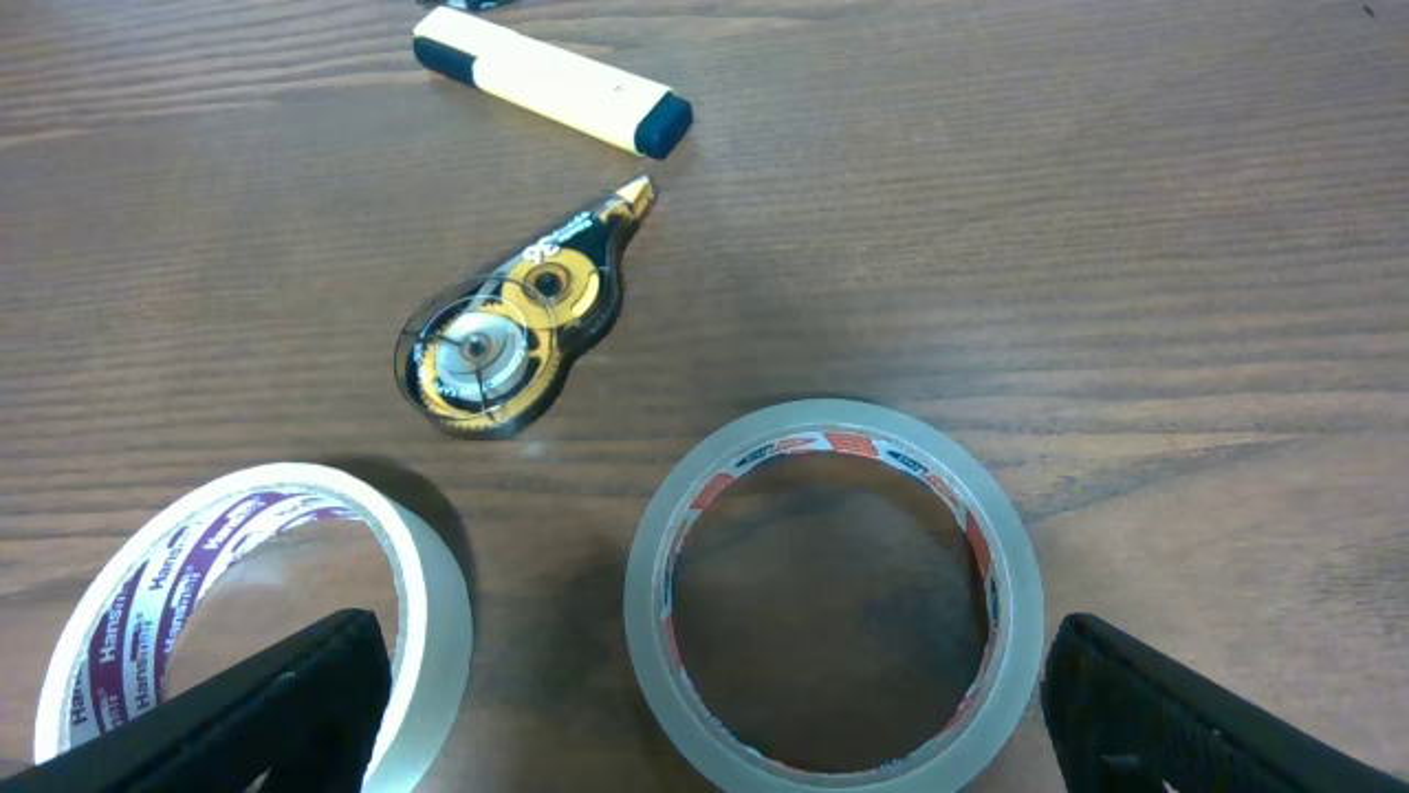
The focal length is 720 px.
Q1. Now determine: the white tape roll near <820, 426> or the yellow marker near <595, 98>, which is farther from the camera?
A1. The yellow marker.

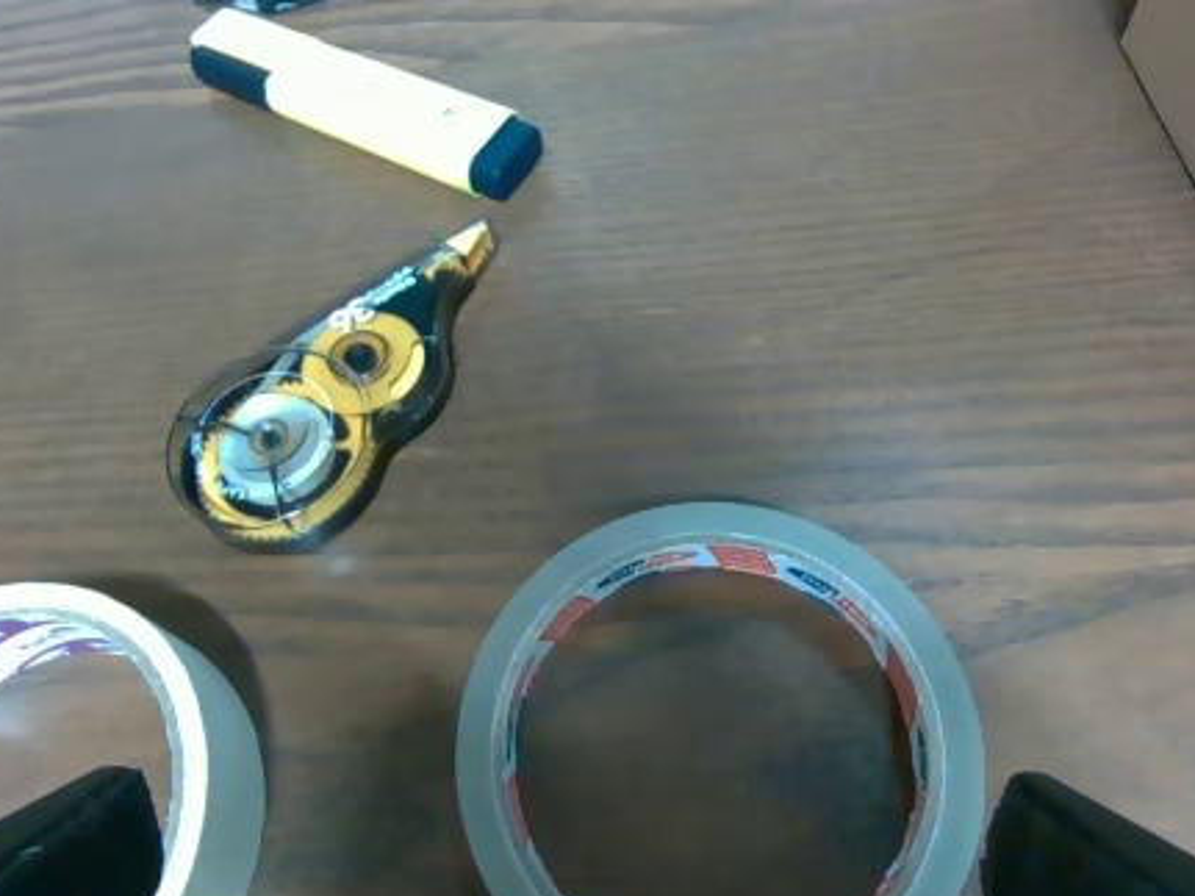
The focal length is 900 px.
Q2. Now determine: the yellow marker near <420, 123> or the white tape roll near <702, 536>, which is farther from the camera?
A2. The yellow marker.

